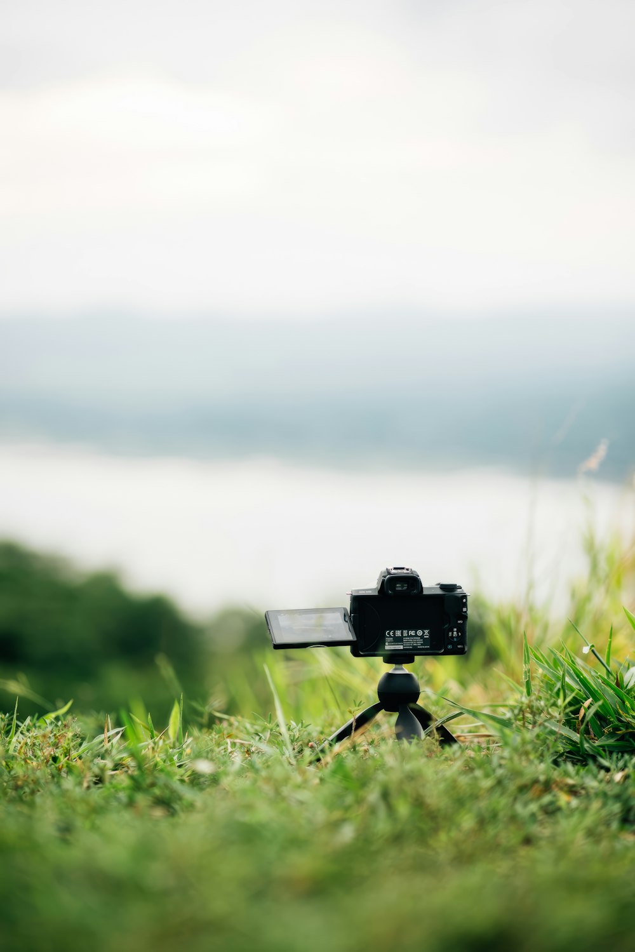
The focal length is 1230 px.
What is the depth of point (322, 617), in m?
1.218
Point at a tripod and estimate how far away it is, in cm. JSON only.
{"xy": [394, 700], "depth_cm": 122.9}
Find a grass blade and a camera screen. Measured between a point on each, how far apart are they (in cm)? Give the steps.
Grass blade: pixel (279, 714), depth ~ 126.3 cm
Camera screen: pixel (310, 627), depth ~ 120.3 cm
Difference in the image plane ~ 10.1 cm
Depth difference = 126.3 - 120.3 = 6.0 cm
Distance = sqrt(difference in the image plane**2 + depth difference**2) = sqrt(10.1**2 + 6.0**2) = 11.7 cm
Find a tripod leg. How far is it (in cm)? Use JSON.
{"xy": [352, 725], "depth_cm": 122.4}
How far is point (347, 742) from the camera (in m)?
1.237
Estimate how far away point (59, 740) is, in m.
1.266
